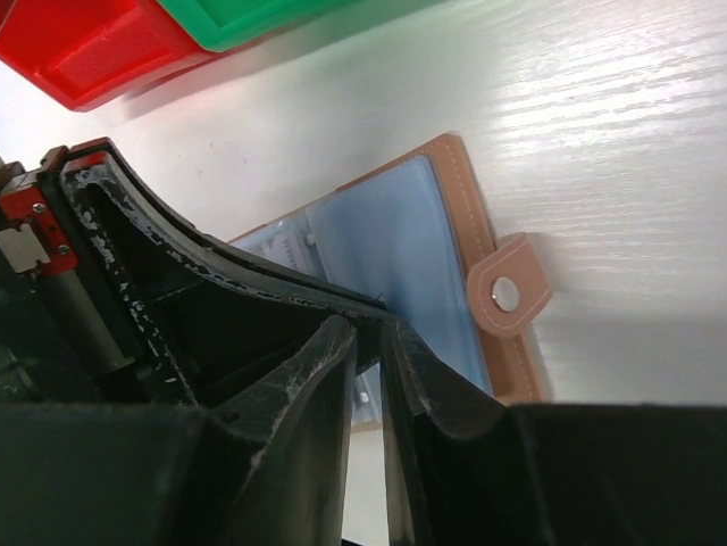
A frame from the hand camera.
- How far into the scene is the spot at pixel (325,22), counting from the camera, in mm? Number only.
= 197
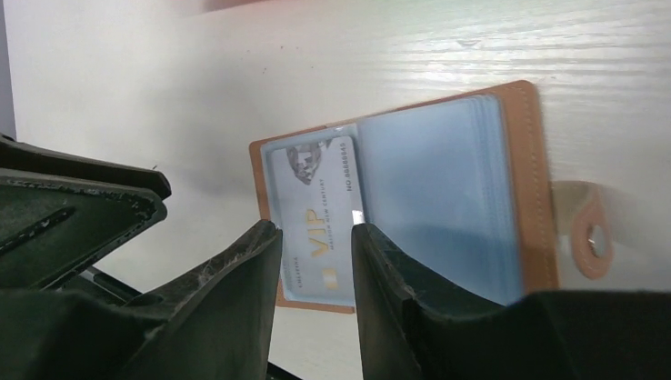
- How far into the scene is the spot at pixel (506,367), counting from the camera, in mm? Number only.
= 39
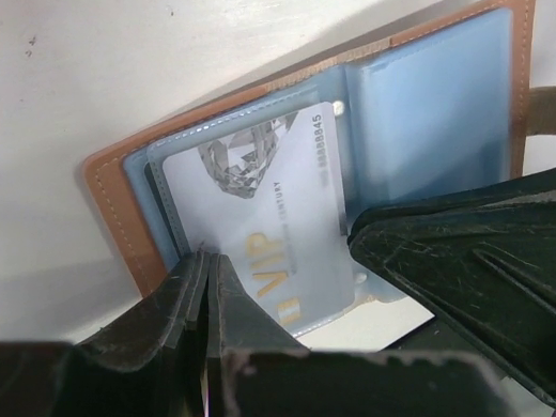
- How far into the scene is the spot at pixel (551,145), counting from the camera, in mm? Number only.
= 263
